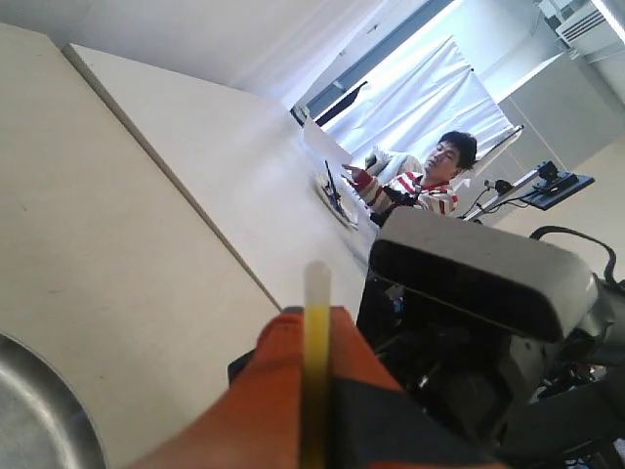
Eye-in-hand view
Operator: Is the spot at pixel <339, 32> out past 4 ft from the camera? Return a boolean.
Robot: True
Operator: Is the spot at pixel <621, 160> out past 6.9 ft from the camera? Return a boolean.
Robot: True
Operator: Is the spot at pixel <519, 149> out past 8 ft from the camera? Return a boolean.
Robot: True
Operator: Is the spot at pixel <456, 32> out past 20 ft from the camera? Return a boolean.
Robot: False
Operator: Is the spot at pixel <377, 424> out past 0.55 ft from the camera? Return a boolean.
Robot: False
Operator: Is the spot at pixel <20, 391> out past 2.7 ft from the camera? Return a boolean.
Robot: False
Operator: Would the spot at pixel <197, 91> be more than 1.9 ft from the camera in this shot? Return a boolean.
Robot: True
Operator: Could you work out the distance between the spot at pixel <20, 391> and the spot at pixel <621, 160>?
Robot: The spot at pixel <20, 391> and the spot at pixel <621, 160> are 17.1 ft apart.
